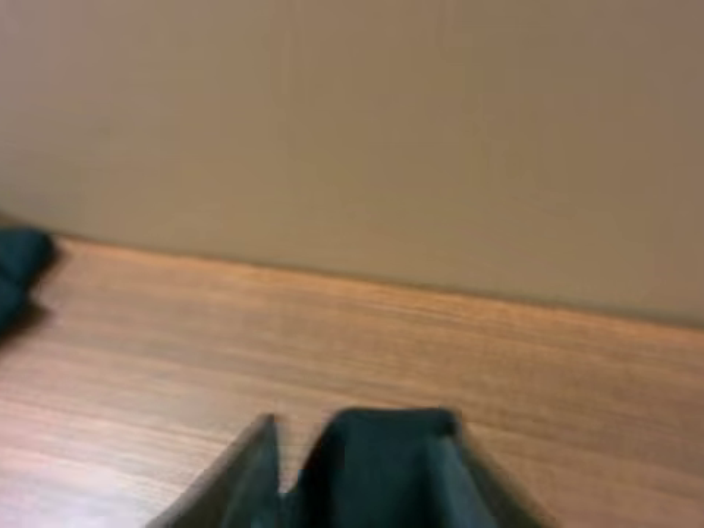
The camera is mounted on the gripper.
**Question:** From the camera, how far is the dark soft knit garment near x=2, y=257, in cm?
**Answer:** 35.5

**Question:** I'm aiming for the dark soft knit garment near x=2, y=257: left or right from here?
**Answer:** left

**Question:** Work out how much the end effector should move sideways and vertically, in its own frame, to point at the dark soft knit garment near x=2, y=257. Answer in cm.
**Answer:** 27.4 left / 7.3 down

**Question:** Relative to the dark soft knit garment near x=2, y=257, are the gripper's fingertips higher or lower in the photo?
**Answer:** lower

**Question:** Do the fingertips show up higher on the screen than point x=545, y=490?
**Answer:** yes

